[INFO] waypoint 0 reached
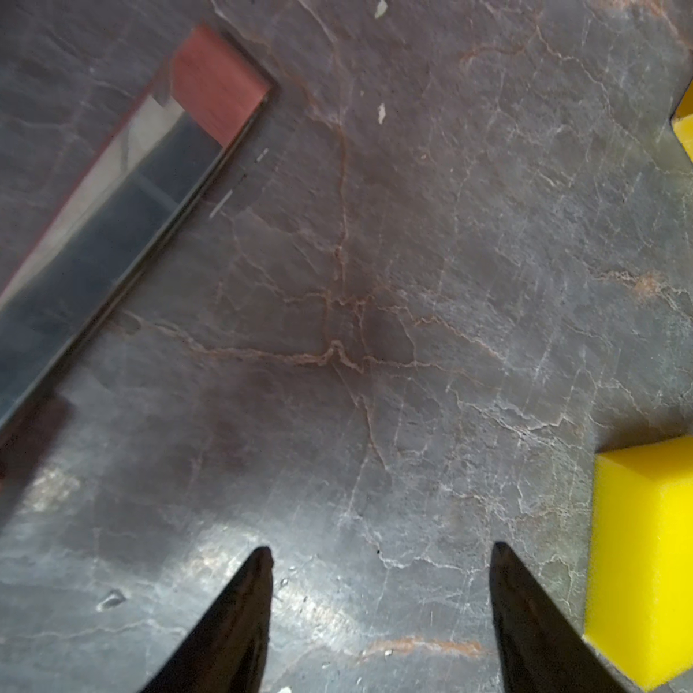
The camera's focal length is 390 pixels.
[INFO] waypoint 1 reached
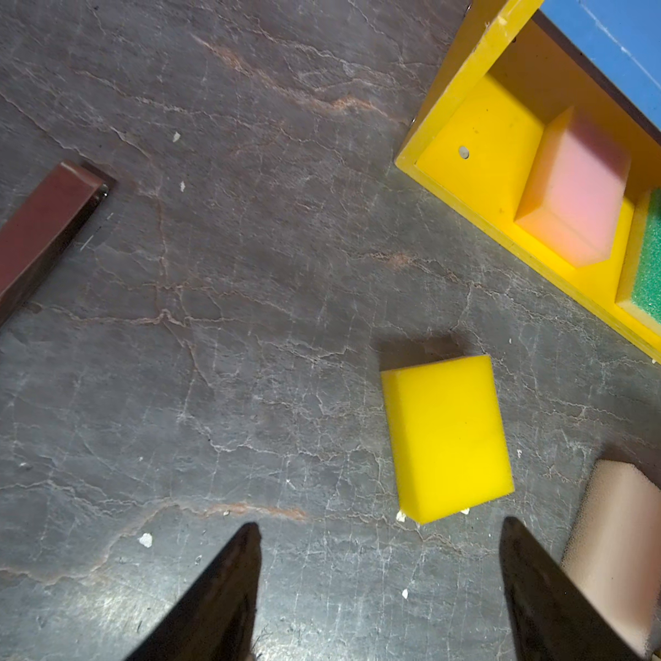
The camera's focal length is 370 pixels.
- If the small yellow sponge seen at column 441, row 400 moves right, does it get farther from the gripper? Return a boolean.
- true
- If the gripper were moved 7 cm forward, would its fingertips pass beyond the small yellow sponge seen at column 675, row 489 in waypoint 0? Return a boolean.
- true
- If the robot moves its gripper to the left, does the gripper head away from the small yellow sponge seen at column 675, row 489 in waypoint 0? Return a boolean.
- true
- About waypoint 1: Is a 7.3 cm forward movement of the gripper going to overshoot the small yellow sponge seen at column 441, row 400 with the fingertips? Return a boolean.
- false
